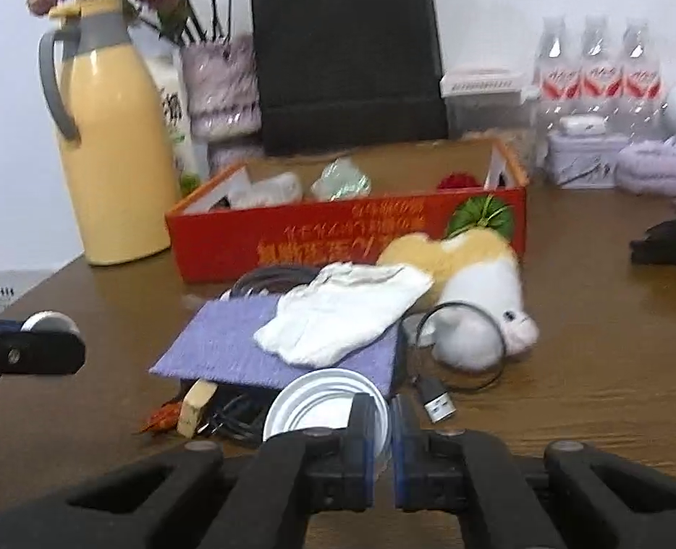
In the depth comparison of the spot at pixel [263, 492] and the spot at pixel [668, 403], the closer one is the spot at pixel [263, 492].
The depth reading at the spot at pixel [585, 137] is sixty-one centimetres.
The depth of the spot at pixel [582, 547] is seven centimetres.
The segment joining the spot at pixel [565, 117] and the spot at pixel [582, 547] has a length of sixty-eight centimetres.
